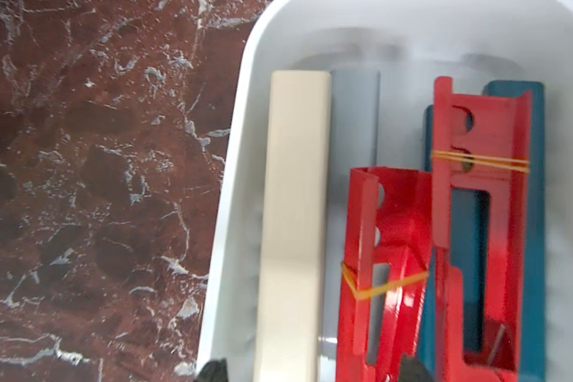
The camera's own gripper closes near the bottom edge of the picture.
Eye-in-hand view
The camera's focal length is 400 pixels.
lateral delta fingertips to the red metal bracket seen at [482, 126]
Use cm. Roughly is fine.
8 right
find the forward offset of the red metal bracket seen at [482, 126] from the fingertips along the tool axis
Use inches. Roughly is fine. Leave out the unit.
5
